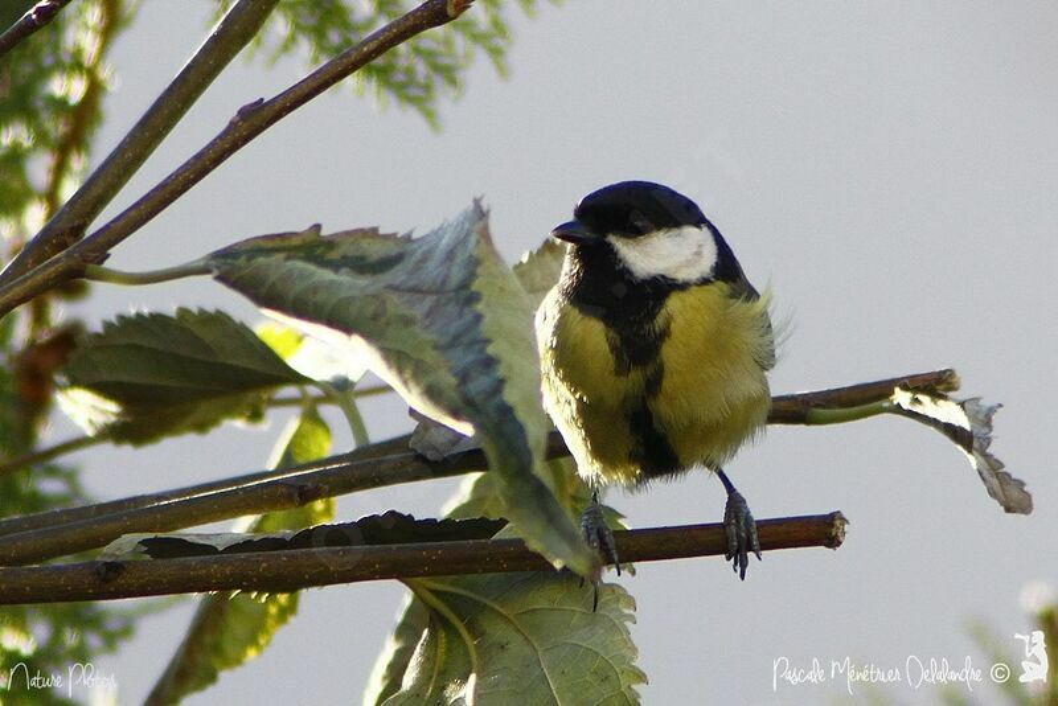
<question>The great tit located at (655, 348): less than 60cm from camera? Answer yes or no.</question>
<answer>yes</answer>
